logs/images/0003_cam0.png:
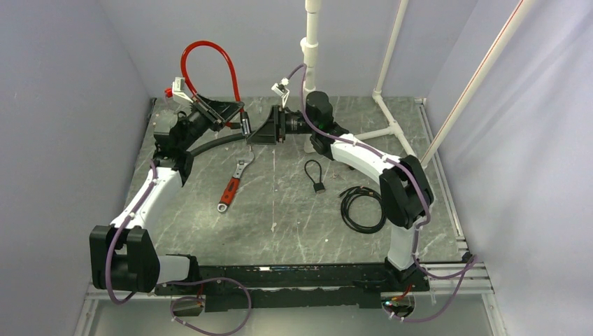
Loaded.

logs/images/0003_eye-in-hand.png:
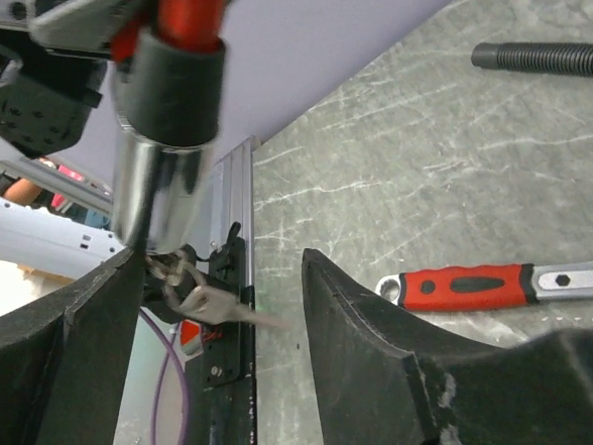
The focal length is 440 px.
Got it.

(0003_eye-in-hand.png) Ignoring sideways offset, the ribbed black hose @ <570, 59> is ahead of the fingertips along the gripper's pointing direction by 24.5 cm.
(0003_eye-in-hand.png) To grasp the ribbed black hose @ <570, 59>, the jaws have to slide right.
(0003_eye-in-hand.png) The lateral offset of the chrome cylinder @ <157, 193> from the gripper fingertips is 1.5 cm left.
